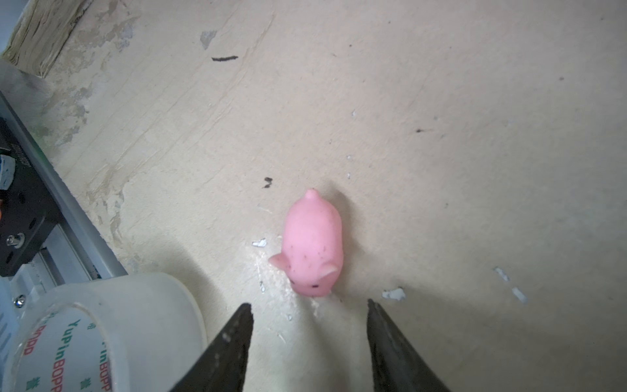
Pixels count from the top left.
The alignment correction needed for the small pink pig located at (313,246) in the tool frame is zero centimetres to the right and two centimetres up.
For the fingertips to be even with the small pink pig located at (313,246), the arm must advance two centimetres.
